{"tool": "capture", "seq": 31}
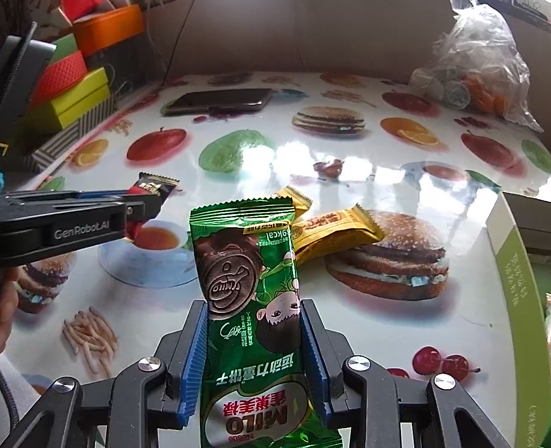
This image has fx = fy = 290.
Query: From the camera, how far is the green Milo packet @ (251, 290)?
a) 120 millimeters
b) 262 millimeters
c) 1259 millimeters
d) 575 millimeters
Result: a) 120 millimeters
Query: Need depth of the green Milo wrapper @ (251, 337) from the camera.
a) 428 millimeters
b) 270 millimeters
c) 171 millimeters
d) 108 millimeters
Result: d) 108 millimeters
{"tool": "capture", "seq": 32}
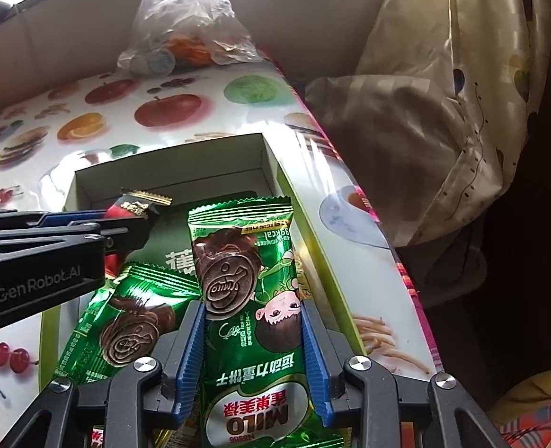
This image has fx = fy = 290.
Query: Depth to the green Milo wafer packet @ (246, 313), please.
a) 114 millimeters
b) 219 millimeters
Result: a) 114 millimeters
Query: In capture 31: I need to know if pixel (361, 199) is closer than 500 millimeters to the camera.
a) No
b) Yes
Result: b) Yes
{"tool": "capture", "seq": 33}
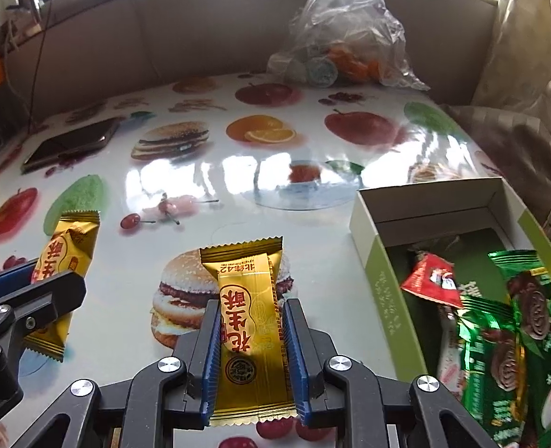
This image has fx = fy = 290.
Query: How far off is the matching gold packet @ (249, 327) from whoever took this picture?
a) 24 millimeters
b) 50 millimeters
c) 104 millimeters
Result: c) 104 millimeters
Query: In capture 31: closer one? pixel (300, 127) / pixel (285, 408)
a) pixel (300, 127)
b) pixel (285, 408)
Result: b) pixel (285, 408)
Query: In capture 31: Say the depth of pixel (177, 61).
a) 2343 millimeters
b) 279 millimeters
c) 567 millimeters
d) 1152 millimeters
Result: c) 567 millimeters
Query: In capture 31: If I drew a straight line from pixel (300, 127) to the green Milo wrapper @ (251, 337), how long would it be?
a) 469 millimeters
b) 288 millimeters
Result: b) 288 millimeters
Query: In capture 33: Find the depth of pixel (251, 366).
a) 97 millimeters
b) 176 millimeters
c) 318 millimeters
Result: a) 97 millimeters
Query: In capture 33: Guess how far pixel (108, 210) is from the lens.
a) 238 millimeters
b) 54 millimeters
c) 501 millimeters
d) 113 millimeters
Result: a) 238 millimeters
